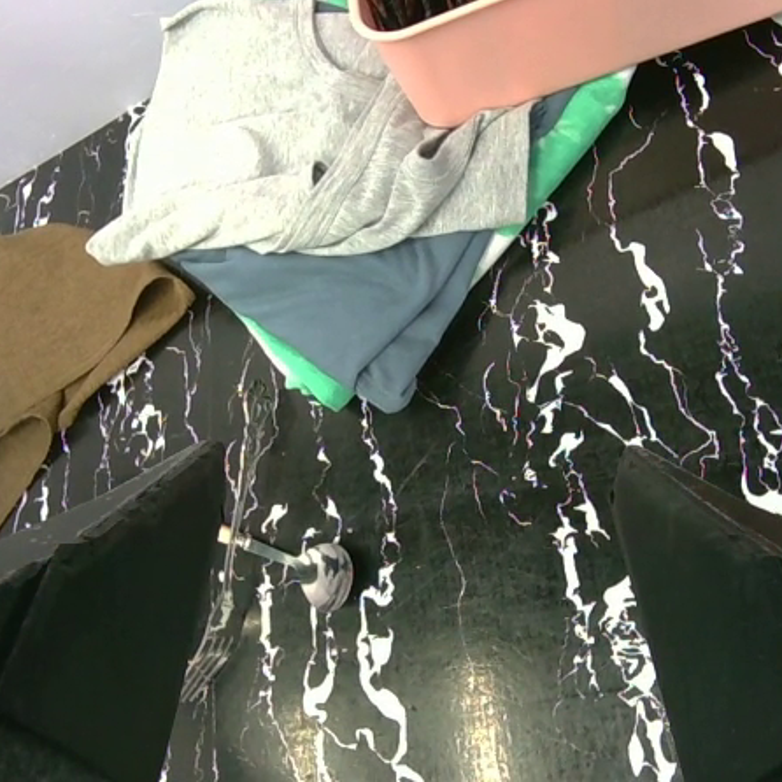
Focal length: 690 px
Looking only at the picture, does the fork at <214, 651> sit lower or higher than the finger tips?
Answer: In the picture, the fork at <214, 651> appears lower than the finger tips.
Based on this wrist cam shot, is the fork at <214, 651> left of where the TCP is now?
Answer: Yes.
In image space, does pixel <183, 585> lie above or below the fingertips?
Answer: In the photo, pixel <183, 585> is below the fingertips.
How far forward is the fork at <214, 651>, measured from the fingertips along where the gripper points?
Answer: Something like 58 mm.
